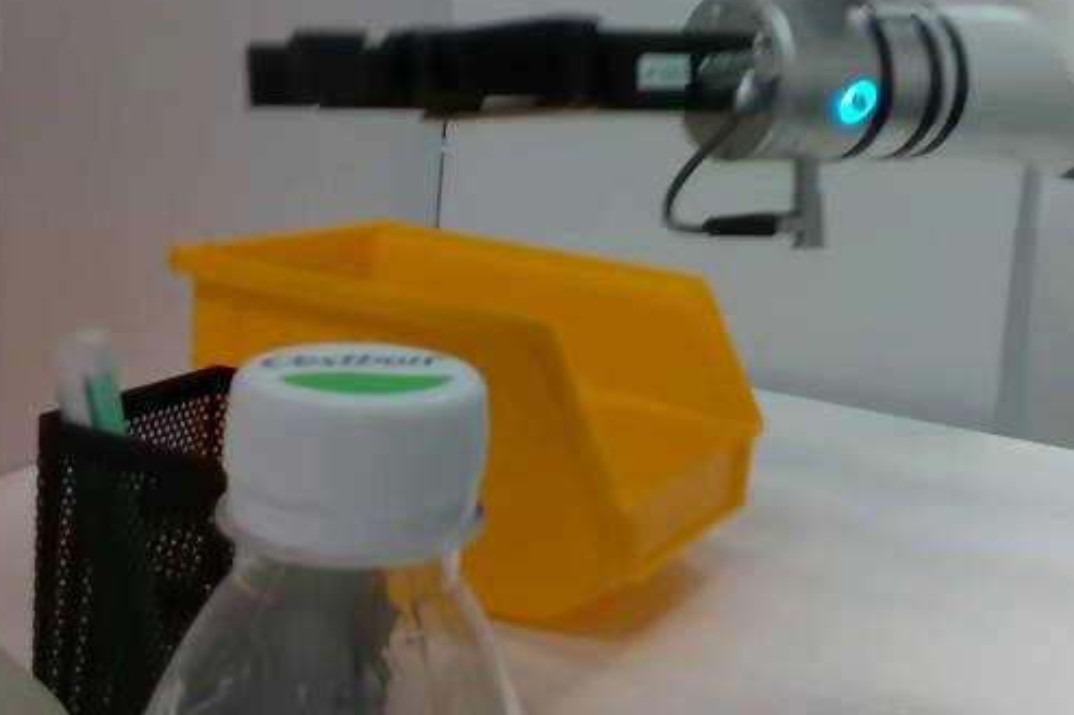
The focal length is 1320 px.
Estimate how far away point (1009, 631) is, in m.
0.54
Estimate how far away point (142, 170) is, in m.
0.67
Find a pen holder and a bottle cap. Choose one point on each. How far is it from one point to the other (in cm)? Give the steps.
Pen holder: pixel (133, 557), depth ≈ 34.5 cm
Bottle cap: pixel (355, 453), depth ≈ 15.2 cm
Offset across the image ≈ 11.4 cm
Depth offset = 34.5 - 15.2 = 19.3 cm
Total distance = √(offset across the image² + depth offset²) = √(11.4² + 19.3²) = 22.4 cm
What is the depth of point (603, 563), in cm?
47.2
